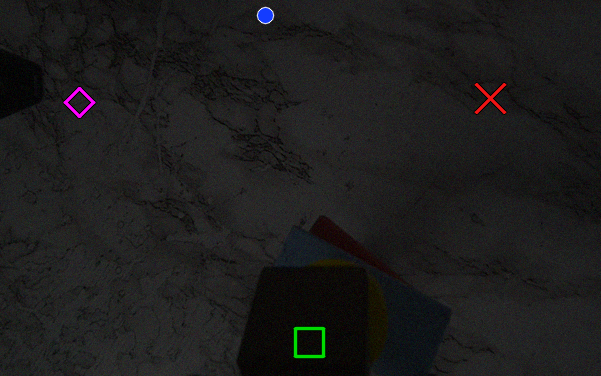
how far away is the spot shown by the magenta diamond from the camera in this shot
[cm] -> approximately 33.9 centimeters
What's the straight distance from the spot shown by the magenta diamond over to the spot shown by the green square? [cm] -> approximately 31.9 centimeters
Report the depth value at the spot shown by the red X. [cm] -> approximately 27.5 centimeters
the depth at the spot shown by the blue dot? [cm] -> approximately 32.0 centimeters
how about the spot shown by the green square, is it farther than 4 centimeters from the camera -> yep
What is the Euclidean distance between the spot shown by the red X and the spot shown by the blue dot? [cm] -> approximately 17.8 centimeters
